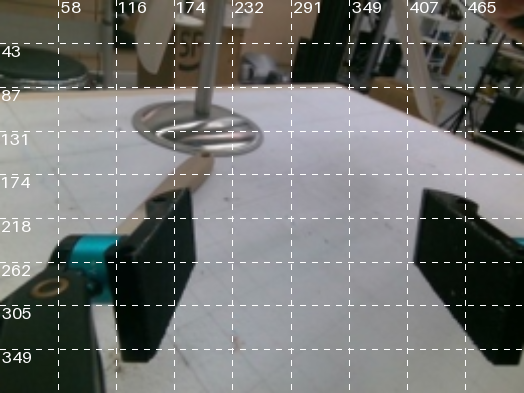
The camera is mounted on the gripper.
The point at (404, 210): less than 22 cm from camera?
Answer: no
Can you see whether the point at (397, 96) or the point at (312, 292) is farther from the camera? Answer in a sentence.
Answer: Checking the point at (397, 96) against the point at (312, 292), the farther from the camera turns out to be the point at (397, 96).
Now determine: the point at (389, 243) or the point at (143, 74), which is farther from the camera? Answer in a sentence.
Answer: Of the point at (389, 243) and the point at (143, 74), the one farther from the camera is the point at (143, 74).
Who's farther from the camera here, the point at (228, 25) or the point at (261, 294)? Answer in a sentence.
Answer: Between the point at (228, 25) and the point at (261, 294), the object deeper in the scene is the point at (228, 25).
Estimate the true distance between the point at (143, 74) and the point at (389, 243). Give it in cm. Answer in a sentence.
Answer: As the crow flies, the point at (143, 74) to the point at (389, 243) is 186.9 cm.
